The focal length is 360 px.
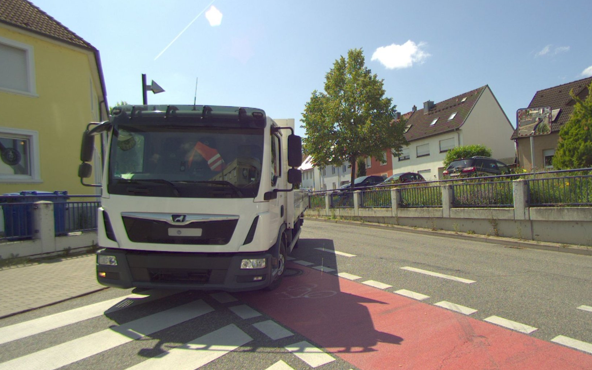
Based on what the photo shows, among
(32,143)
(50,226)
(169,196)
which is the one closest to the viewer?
(169,196)

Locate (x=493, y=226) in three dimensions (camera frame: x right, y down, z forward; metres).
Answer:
(6.37, 1.28, 11.21)

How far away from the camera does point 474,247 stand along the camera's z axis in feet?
30.7

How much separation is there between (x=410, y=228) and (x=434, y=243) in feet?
12.0

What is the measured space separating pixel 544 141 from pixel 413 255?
89.2 feet

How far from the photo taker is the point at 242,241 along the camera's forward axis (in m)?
4.63

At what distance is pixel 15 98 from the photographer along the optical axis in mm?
13189

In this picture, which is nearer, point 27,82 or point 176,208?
point 176,208

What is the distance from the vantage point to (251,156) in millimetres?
5701

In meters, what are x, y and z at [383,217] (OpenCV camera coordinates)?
(3.83, 1.38, 15.35)

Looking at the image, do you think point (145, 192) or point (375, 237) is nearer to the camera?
point (145, 192)

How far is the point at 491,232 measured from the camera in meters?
11.2

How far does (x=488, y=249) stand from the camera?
895 centimetres

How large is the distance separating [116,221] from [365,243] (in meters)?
6.86

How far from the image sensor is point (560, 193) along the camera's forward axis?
981cm

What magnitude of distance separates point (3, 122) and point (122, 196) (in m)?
11.3

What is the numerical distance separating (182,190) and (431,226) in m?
10.7

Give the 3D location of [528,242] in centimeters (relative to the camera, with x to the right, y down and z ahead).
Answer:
(662, 156, 984)

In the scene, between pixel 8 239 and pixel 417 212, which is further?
pixel 417 212

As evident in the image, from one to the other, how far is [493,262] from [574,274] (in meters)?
1.40

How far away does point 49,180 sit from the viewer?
45.6ft

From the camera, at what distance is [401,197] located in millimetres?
14644

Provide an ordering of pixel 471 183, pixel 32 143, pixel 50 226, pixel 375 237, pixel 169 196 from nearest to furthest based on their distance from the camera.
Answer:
1. pixel 169 196
2. pixel 50 226
3. pixel 375 237
4. pixel 471 183
5. pixel 32 143
